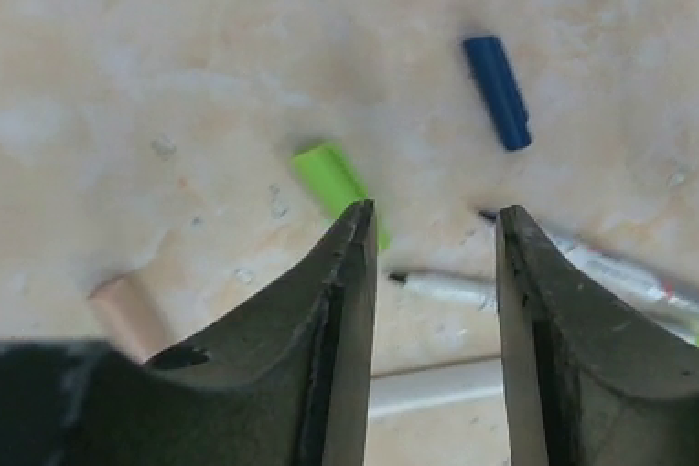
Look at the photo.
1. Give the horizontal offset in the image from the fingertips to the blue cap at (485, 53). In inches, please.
right 0.6
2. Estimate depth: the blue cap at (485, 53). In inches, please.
9.4
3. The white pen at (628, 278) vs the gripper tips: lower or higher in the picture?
lower
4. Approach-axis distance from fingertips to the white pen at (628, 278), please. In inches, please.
1.9
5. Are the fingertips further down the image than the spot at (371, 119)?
yes
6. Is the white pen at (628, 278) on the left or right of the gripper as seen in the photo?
right
